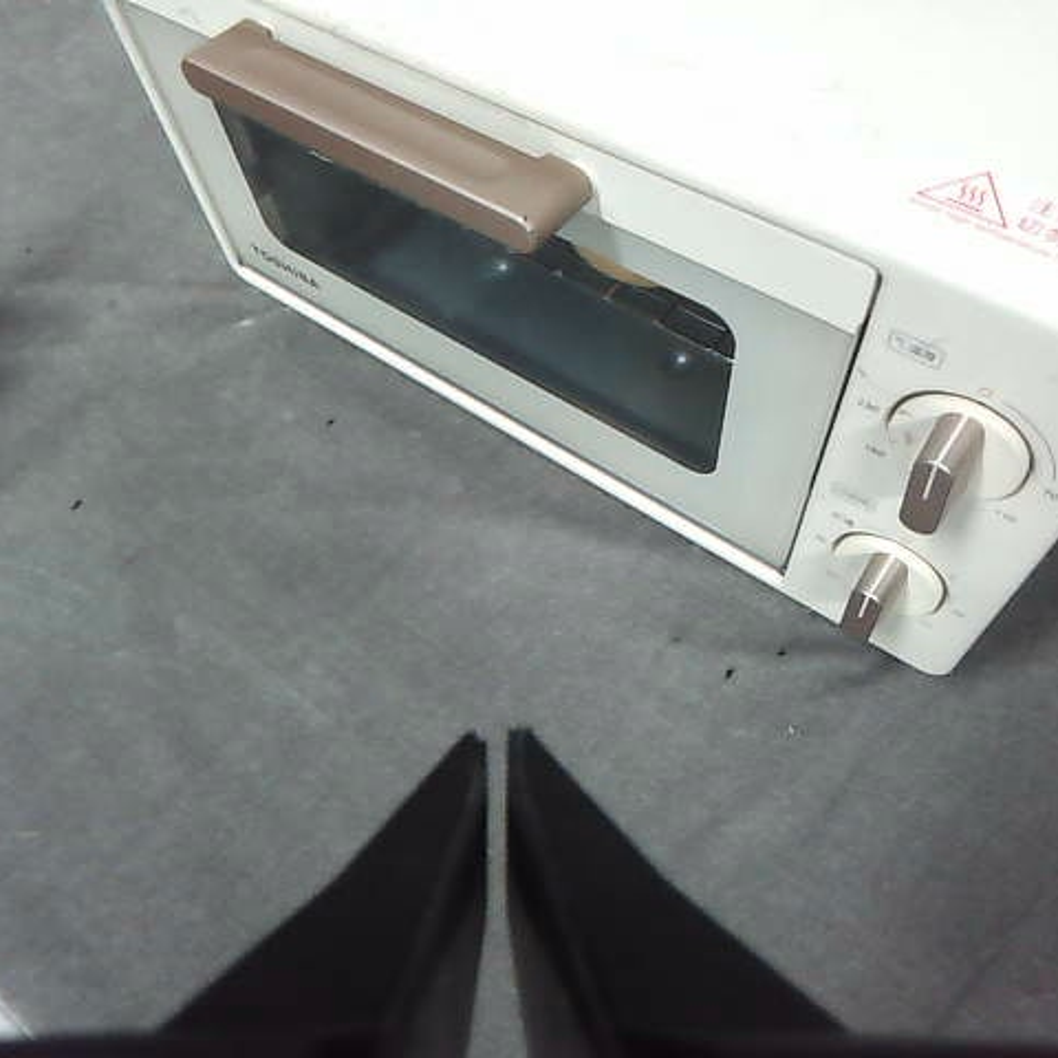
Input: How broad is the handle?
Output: 2.4 cm
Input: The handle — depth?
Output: 26.3 cm
